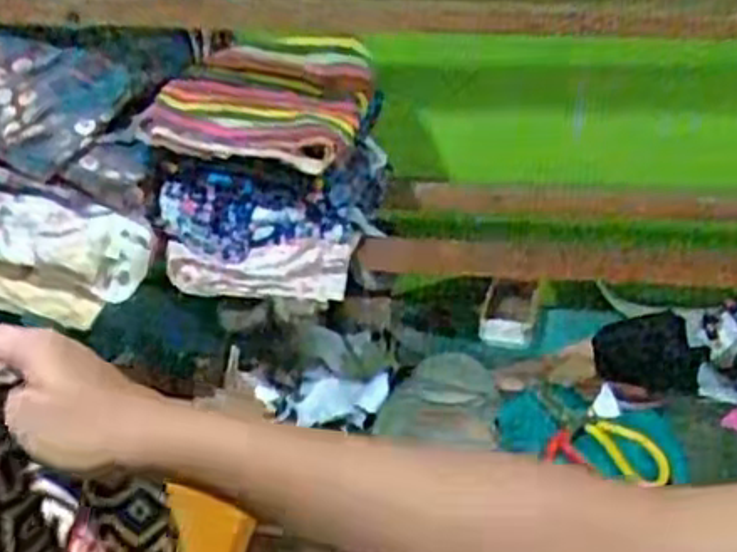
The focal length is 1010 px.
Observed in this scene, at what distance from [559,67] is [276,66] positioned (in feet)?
1.088

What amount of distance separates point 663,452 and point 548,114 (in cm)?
39.7

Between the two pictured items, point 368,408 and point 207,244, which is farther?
point 368,408

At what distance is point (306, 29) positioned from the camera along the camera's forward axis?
40.98 inches

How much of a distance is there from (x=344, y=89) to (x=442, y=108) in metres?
0.141

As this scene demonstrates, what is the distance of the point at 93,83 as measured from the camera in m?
0.967

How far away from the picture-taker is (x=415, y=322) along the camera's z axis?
1.329m

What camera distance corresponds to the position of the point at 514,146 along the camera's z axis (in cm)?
124.0

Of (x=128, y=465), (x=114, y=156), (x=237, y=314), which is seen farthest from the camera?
(x=237, y=314)

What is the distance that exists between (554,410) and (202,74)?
52.4 centimetres

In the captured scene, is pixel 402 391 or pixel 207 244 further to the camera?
pixel 402 391

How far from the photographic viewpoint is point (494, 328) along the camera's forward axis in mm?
1291

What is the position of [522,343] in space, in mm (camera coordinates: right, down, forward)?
(195, 85, 1267)

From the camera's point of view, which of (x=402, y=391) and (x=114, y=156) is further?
(x=402, y=391)

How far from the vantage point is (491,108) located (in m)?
1.214

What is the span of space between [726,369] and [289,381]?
0.512m

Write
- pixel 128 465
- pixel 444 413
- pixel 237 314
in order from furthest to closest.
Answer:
pixel 237 314 → pixel 444 413 → pixel 128 465

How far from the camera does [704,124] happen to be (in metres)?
1.243

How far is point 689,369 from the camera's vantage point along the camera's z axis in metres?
1.185

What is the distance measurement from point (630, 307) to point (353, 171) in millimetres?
439

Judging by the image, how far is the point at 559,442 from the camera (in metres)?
1.059

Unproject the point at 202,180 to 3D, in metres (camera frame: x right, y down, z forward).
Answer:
(-0.157, -0.091, 0.958)

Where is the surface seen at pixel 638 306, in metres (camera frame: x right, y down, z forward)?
(0.347, 0.039, 1.286)
